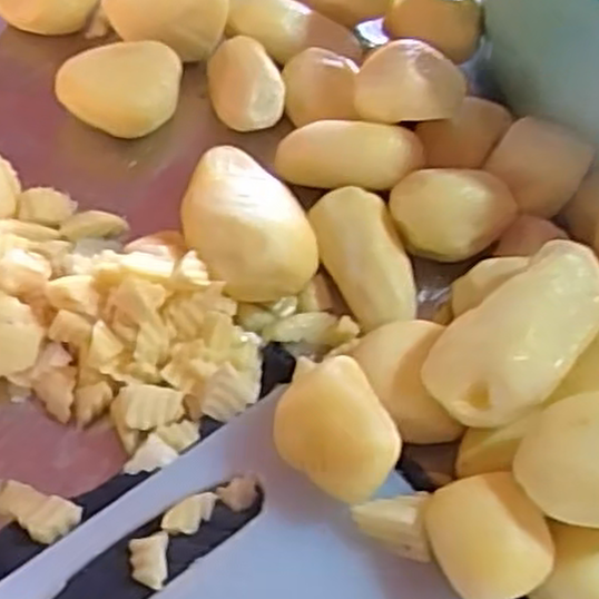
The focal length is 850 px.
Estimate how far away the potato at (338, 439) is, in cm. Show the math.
Opposite edges: (342, 355), (343, 502)
Physical size ≈ 7.3 cm
Apparent size = √((343 − 342)² + (502 − 355)²) = 147 px
Depth = focal length × physical size / apparent size = 850 × 7.3 / 147 = 42.2 cm
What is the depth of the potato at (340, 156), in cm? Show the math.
Opposite edges: (275, 151), (423, 158)
Physical size ≈ 9.3 cm
Apparent size = √((423 − 275)² + (158 − 151)²) = 148 px
Depth = focal length × physical size / apparent size = 850 × 9.3 / 148 = 53.4 cm
